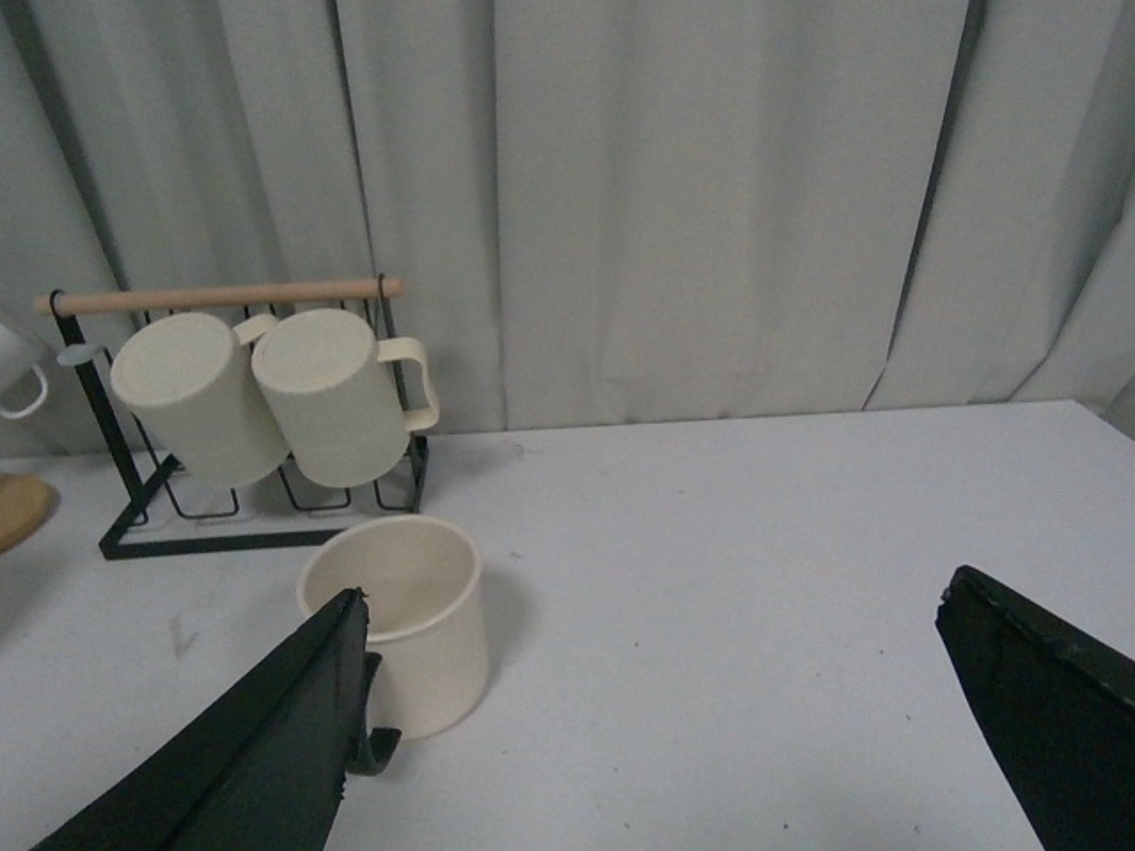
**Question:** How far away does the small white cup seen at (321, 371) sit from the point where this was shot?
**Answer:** 42.1 centimeters

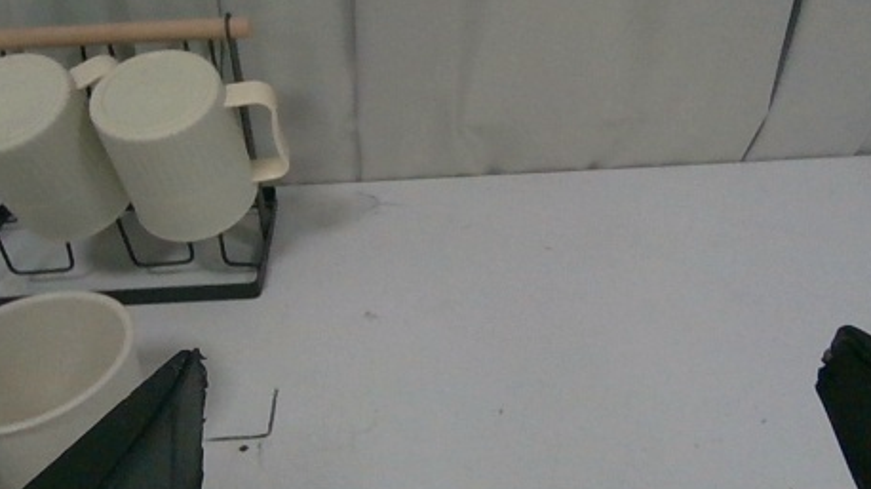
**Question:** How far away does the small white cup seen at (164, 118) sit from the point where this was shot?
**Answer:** 42.1 centimeters

